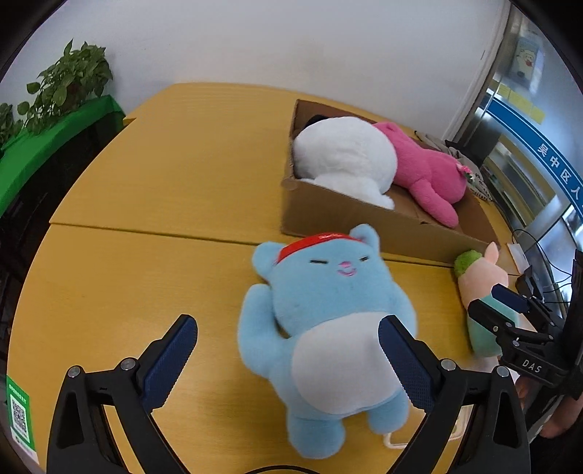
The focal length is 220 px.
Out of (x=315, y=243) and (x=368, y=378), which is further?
(x=315, y=243)

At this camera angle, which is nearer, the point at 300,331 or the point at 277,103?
the point at 300,331

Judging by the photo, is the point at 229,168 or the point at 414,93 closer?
the point at 229,168

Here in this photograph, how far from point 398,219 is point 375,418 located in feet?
0.717

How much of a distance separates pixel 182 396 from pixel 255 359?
9.4 centimetres

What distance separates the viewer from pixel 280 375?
0.146 m

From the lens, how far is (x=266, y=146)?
424mm

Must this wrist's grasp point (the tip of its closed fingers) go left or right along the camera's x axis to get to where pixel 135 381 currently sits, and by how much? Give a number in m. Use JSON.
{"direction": "left", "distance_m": 0.056}

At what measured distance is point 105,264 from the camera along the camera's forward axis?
21.5cm

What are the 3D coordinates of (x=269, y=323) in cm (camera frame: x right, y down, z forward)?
(-1.7, 6.0, 17.9)

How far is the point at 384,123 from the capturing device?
369mm

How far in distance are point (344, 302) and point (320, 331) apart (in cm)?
2.9

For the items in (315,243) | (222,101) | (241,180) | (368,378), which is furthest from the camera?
(222,101)

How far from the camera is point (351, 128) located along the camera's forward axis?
0.856 feet

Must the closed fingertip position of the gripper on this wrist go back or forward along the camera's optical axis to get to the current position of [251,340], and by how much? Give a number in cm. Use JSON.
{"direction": "forward", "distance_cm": 4.0}

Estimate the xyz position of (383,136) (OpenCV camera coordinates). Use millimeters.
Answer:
(141, -171, 282)

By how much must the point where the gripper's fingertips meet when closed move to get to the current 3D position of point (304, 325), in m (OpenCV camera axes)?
(0.011, 0.020, 0.030)

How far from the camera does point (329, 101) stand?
2.451 ft

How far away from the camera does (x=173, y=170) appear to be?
0.330 meters

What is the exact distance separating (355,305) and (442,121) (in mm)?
1166

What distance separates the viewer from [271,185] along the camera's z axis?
35.4cm

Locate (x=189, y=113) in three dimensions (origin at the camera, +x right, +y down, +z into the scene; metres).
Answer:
(-0.261, -0.361, 0.467)

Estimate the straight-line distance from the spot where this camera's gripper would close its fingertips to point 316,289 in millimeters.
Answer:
44

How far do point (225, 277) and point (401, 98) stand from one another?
102.2cm

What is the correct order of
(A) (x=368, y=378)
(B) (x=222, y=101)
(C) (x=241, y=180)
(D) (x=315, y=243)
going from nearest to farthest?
(A) (x=368, y=378), (D) (x=315, y=243), (C) (x=241, y=180), (B) (x=222, y=101)

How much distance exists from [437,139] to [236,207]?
38.75 inches

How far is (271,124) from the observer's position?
49.4 cm
